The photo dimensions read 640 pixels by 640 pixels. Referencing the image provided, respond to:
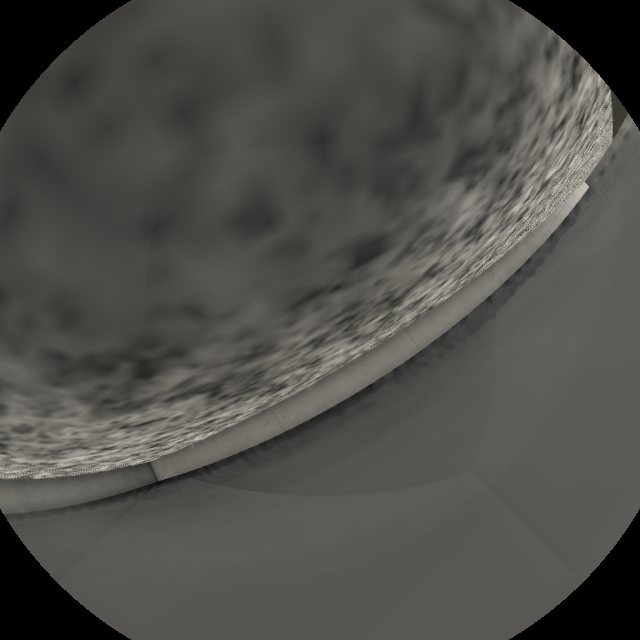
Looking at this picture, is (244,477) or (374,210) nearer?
(374,210)

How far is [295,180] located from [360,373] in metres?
0.709

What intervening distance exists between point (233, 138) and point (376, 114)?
53 millimetres

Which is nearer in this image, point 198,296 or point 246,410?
point 198,296

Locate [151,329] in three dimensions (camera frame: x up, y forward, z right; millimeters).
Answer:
(-5, 95, -89)

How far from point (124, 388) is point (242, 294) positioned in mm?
128

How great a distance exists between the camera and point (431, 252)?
22.1 cm

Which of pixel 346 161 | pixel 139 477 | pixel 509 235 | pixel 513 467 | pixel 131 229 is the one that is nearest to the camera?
pixel 513 467

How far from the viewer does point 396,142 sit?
7.3cm

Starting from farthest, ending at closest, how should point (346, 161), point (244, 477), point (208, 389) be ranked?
point (208, 389) > point (244, 477) > point (346, 161)

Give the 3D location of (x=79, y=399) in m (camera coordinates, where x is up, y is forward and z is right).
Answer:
(-0.061, 0.091, -0.183)

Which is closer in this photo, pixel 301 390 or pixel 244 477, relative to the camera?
pixel 244 477

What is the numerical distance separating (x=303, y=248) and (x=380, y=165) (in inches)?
2.25

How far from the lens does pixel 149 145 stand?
0.033 metres

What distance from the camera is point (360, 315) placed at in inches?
11.29

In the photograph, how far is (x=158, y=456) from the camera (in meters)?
0.618

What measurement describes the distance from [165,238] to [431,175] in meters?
0.140

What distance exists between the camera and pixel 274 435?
0.688m

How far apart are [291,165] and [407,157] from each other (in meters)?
0.061

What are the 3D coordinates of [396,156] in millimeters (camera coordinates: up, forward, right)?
(76, 81, 36)

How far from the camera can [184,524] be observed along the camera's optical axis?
65 millimetres

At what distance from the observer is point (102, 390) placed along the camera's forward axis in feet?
0.340

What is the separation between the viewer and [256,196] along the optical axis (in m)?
0.070
